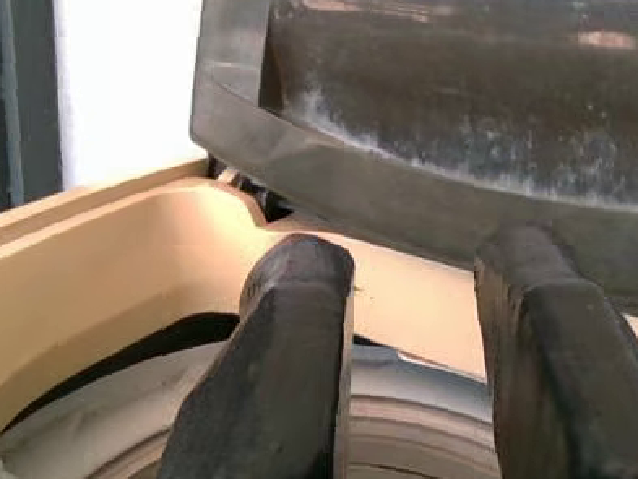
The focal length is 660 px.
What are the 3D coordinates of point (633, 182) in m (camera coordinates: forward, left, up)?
(0.341, -0.167, 0.030)

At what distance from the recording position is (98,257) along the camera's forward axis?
405mm

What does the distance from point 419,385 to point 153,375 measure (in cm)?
17.3

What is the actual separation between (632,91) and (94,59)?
0.579 m

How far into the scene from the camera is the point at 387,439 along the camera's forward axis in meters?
0.461

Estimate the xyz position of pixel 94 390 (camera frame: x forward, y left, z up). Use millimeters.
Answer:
(416, 134, -90)

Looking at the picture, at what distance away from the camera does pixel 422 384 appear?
1.446ft

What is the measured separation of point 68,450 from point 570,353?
38.1 cm

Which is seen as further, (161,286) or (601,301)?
(161,286)

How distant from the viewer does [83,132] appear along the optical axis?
772 millimetres

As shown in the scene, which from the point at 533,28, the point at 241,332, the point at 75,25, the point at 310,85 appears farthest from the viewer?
the point at 75,25

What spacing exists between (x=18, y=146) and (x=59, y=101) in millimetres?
71

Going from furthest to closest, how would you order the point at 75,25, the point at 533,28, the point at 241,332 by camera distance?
the point at 75,25, the point at 533,28, the point at 241,332

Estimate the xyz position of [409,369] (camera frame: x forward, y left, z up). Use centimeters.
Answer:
(44.3, -6.1, -8.6)

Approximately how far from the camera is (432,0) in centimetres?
36.6

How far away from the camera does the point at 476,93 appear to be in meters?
0.372

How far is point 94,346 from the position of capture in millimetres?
412

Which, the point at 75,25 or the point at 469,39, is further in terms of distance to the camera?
the point at 75,25

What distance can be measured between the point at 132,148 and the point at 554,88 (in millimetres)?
510

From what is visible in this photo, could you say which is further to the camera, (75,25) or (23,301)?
(75,25)

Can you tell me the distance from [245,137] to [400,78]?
0.110 meters

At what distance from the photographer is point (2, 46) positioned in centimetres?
73.9

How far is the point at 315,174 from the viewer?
41.9cm
